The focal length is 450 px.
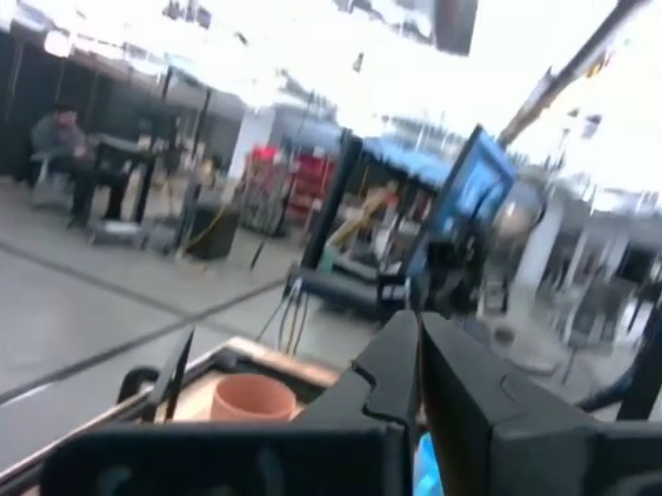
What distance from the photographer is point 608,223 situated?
12.601ft

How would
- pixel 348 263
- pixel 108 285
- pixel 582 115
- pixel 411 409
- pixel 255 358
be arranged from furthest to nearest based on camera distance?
pixel 582 115, pixel 108 285, pixel 348 263, pixel 255 358, pixel 411 409

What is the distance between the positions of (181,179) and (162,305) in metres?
2.070

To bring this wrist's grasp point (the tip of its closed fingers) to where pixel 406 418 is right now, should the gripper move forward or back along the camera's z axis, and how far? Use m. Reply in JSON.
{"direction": "back", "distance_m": 0.050}

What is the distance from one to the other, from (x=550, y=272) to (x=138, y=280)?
3521 millimetres

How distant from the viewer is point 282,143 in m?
4.599

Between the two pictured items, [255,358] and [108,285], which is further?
[108,285]

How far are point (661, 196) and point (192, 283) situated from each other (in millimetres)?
4013

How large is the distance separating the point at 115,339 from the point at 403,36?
347.4cm

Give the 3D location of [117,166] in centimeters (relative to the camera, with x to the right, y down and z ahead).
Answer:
(-196.0, -76.0, 435.8)

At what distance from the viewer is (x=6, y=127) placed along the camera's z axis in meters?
4.368

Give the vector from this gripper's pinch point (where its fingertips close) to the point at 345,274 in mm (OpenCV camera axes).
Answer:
(25, 61, 1235)

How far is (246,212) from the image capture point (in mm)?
4774

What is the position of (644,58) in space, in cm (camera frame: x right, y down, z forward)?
(241.3, -146.4, 318.7)

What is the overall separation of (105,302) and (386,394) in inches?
122.58

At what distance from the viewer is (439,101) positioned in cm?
414.1

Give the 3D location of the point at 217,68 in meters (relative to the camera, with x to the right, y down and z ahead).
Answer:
(-1.104, -1.770, 4.532)

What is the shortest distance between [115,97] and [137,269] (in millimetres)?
1978

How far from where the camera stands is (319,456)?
0.035m

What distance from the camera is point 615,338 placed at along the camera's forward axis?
3.873 meters

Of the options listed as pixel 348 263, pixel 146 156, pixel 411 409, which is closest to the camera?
pixel 411 409

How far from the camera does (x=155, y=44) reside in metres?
4.512

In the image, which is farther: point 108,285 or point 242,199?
point 242,199

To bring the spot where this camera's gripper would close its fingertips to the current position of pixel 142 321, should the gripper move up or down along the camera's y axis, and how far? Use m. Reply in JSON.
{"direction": "down", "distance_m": 0.413}

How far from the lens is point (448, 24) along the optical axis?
3.693 metres

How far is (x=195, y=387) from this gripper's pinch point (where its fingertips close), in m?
0.759

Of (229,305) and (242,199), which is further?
(242,199)
